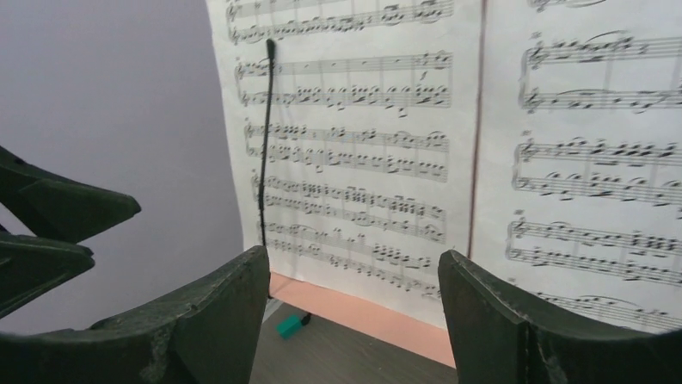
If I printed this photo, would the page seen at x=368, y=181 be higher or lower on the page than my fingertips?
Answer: higher
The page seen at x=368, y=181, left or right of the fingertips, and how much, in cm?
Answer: right by 1 cm
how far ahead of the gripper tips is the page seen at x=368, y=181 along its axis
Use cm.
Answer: ~10 cm
